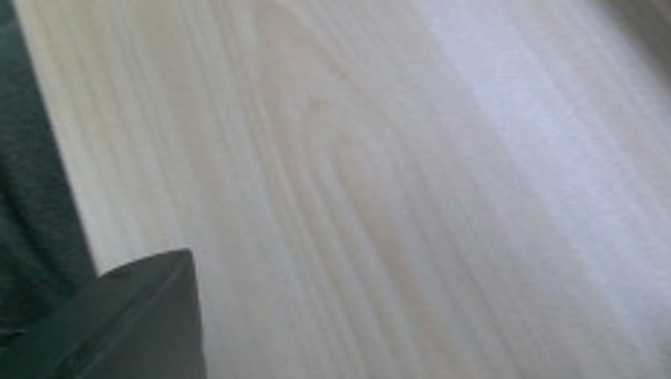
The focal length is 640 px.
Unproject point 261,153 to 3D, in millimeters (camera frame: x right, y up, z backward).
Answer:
(-19, 9, -173)

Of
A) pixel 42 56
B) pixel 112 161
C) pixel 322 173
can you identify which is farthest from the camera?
pixel 42 56

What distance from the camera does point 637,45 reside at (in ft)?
0.48

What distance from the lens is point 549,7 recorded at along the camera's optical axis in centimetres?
15.8

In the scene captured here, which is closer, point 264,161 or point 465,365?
point 465,365

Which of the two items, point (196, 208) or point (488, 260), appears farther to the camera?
point (196, 208)

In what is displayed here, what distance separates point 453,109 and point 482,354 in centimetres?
6.1

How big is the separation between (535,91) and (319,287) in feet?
0.23

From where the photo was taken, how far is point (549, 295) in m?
0.13

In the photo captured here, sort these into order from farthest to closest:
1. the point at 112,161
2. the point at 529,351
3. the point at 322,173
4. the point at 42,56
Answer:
the point at 42,56 → the point at 112,161 → the point at 322,173 → the point at 529,351

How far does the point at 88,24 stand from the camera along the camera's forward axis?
21.0cm

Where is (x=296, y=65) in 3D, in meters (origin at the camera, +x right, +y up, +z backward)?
(-0.010, 0.033, -0.179)

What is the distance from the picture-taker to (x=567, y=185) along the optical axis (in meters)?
0.14

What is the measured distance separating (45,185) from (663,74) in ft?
0.84

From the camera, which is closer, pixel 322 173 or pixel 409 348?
pixel 409 348

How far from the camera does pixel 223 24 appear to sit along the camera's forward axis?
0.631 ft

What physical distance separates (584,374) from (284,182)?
0.286 ft

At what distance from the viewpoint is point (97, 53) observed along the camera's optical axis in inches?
8.05

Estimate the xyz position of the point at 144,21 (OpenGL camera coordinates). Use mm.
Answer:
(-55, 49, -203)

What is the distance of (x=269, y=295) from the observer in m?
0.16

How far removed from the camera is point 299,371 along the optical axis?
149 mm

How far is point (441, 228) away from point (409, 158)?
0.067 feet

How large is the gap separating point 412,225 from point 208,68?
0.256 feet
